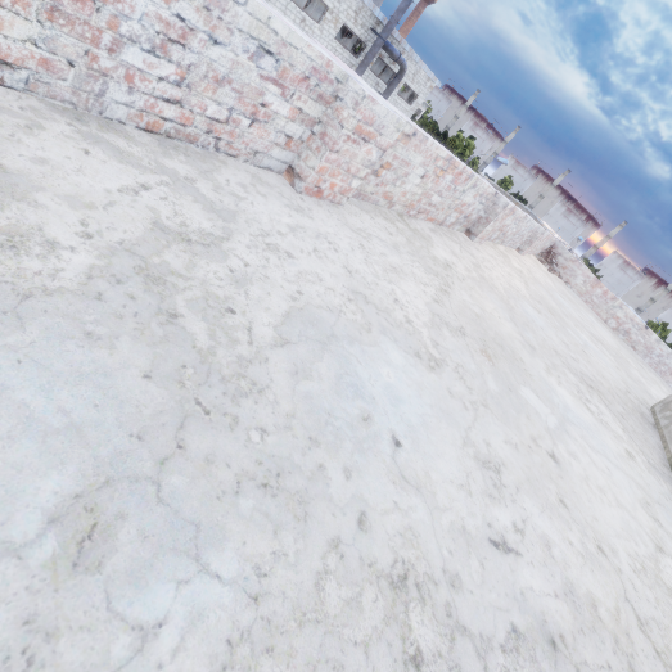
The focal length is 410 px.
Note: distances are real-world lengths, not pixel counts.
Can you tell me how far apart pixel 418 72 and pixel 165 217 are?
37.5m

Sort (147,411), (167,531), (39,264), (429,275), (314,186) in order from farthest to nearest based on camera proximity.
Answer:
(429,275)
(314,186)
(39,264)
(147,411)
(167,531)

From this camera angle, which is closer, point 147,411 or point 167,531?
point 167,531

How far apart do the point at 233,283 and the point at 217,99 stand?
1172 mm

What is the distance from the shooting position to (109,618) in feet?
2.62

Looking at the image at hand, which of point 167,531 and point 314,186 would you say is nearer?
point 167,531

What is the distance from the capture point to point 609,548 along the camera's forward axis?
2261mm

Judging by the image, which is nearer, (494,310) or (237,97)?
(237,97)

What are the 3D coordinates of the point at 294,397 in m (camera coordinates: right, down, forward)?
(-0.14, 0.22, 1.49)

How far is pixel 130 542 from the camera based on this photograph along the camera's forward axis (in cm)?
90

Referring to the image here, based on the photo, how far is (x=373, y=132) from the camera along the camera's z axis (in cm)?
286

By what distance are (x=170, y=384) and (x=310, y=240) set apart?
152cm

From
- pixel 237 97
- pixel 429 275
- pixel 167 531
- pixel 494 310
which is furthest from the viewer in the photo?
pixel 494 310

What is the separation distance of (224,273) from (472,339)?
214 centimetres

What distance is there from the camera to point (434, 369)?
2392 millimetres

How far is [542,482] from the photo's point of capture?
7.50 ft

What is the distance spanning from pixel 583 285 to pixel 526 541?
14.1 m

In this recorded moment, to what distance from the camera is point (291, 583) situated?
104cm

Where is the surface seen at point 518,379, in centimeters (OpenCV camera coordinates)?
(148, 35, 325)

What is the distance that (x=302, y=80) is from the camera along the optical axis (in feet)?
7.89

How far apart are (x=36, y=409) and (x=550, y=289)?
10.2 m

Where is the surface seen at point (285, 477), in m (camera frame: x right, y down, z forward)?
(-0.14, 0.41, 1.24)

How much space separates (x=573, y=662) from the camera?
4.83ft
